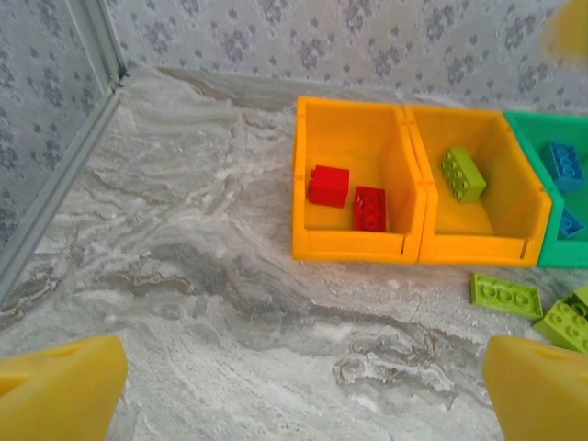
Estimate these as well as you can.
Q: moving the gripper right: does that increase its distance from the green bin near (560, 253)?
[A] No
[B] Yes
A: [A] No
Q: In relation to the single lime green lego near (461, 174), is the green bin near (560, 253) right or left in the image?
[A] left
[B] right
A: [B] right
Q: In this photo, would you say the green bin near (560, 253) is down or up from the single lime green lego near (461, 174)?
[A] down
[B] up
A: [A] down
